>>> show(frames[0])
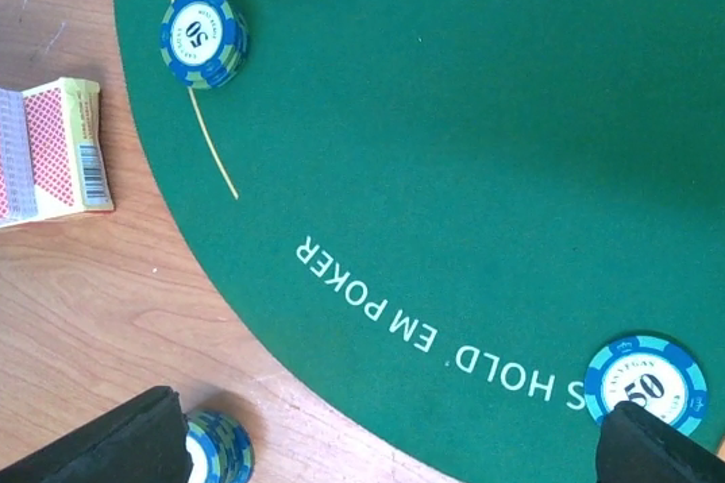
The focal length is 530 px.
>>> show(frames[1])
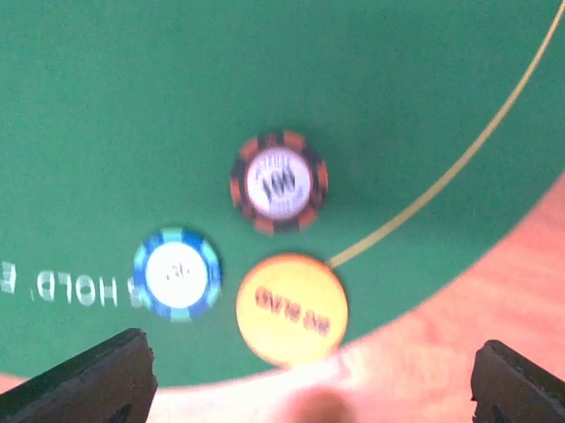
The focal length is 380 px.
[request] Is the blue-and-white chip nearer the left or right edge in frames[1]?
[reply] left
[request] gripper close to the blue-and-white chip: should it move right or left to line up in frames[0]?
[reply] right
